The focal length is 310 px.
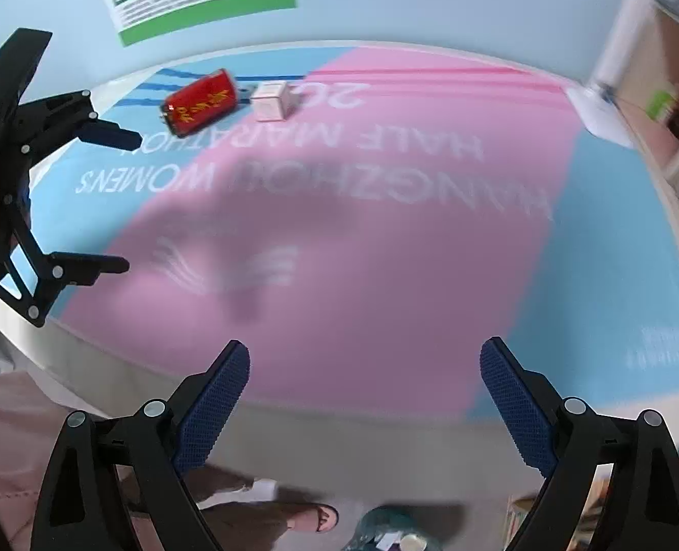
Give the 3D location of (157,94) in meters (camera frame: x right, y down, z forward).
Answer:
(-0.369, -0.347, 0.463)

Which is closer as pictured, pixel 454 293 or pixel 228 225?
pixel 454 293

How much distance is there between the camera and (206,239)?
301mm

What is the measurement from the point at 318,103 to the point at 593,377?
1.516 feet

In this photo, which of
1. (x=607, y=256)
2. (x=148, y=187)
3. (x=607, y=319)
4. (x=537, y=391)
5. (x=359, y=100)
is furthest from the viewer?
(x=359, y=100)

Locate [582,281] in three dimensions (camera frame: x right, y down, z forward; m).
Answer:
(0.245, 0.010, 0.247)

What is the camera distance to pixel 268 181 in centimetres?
32.7

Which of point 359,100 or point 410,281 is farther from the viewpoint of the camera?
point 359,100

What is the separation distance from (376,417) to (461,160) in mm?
283

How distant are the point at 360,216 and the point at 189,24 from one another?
640mm

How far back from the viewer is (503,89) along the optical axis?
387mm

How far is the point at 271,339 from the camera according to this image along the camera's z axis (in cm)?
25.4

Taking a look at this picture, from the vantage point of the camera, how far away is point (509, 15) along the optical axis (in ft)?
1.173

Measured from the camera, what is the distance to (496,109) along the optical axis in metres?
0.363

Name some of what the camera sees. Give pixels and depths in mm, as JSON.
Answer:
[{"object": "red can", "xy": [200, 102], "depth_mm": 344}, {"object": "table cover", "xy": [411, 258], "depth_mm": 274}]

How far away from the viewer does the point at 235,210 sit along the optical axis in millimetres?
313

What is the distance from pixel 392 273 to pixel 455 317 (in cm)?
6.7

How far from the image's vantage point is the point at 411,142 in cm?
33.7
